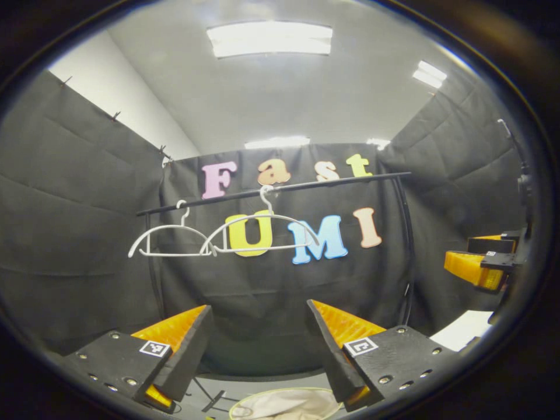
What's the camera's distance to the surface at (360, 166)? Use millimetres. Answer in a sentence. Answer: The camera is separated from the surface at (360, 166) by 1323 mm.
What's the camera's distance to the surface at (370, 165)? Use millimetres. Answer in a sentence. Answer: The camera is separated from the surface at (370, 165) by 1303 mm.
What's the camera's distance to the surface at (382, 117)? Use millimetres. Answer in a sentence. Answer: The camera is separated from the surface at (382, 117) by 2295 mm.
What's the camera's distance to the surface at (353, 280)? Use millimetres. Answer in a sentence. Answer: The camera is separated from the surface at (353, 280) by 958 mm.
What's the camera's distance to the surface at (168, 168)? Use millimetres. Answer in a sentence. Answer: The camera is separated from the surface at (168, 168) by 1439 mm.
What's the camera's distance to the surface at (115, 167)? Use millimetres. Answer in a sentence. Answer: The camera is separated from the surface at (115, 167) by 824 mm.
